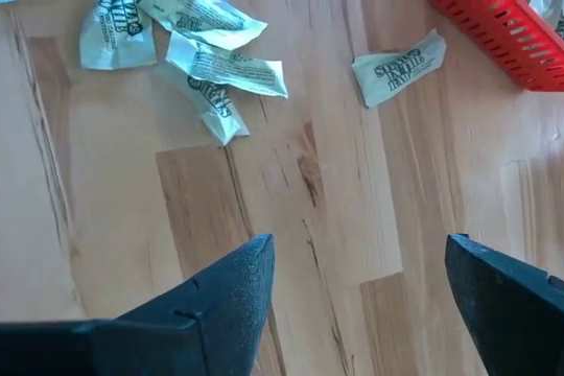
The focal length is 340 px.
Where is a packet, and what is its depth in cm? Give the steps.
Location: (218, 66)
Endpoints: (168, 50), (283, 83)
Span in pixels = sqrt((283 - 168)^2 + (83 - 50)^2) = 120 px
Physical span ≈ 5.8 cm
Distance = focal length * physical span / span in pixels = 340 * 5.8 / 120 = 16.4 cm
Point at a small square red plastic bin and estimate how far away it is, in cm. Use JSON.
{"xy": [548, 66], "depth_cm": 20.6}
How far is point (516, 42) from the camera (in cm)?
20.5
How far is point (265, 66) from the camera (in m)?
0.182
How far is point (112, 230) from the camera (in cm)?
17.5
